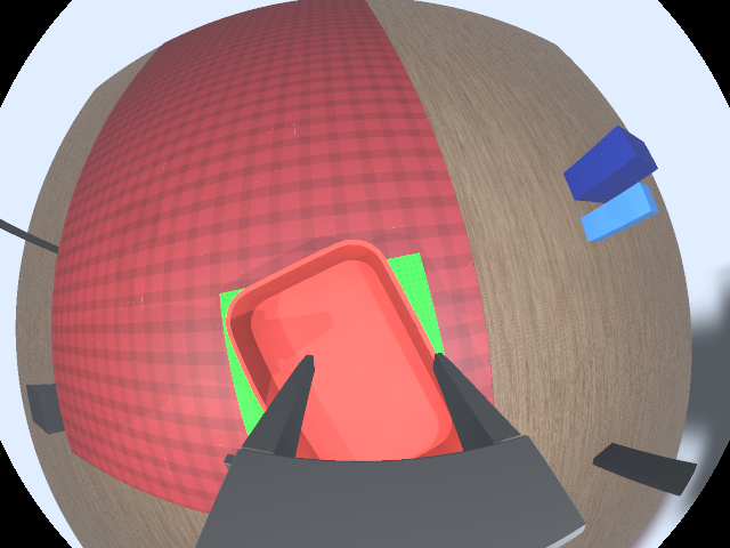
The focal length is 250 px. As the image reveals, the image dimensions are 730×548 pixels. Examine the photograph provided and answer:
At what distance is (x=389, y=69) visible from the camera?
469mm

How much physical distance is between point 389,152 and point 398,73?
0.929ft

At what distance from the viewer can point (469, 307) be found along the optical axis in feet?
1.134

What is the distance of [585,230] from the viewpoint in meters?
1.224

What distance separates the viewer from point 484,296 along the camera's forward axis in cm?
110.0

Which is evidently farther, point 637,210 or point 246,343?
point 637,210

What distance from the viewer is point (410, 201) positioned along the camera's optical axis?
0.379 metres

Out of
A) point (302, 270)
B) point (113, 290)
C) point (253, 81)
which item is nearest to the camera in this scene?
point (302, 270)

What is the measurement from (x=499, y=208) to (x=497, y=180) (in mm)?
195

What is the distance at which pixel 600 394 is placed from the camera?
98.9cm

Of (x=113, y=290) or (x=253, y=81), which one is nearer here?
(x=113, y=290)

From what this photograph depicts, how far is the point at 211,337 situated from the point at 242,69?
68.2 cm

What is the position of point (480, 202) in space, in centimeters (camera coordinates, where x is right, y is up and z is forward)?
(62.8, 38.7, 121.6)

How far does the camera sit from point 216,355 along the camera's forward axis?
311 millimetres

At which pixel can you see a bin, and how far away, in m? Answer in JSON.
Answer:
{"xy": [353, 356], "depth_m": 0.320}

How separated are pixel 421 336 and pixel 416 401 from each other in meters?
0.114

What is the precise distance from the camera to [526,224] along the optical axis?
120.8 cm

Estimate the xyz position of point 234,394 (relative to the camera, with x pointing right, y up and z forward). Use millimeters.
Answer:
(-190, -175, 300)
